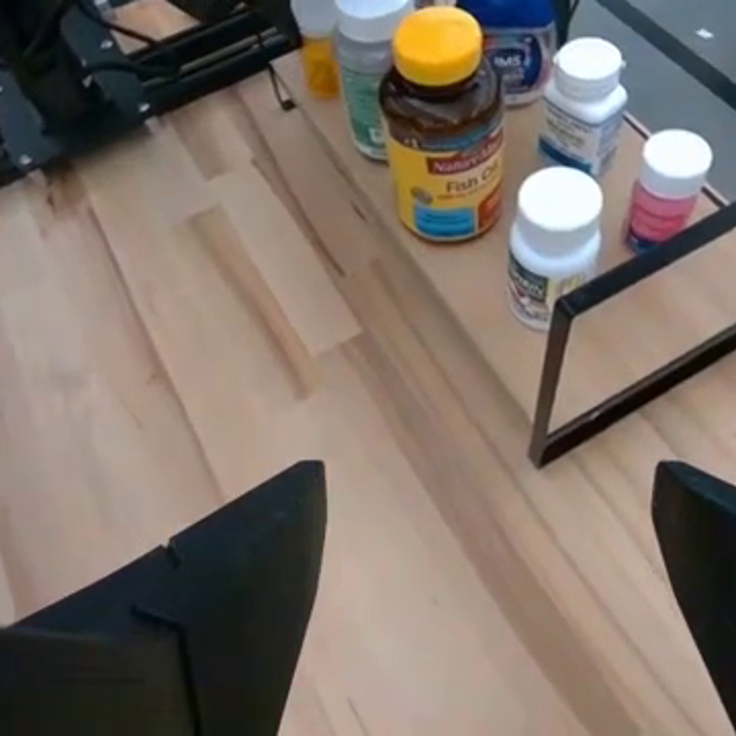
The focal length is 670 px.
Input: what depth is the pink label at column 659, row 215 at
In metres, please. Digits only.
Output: 0.396
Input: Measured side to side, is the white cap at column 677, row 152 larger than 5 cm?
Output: nope
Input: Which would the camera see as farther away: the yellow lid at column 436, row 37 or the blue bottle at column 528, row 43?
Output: blue bottle
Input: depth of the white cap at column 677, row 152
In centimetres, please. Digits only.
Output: 37.5
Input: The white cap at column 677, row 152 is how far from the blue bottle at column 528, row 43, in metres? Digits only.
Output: 0.153
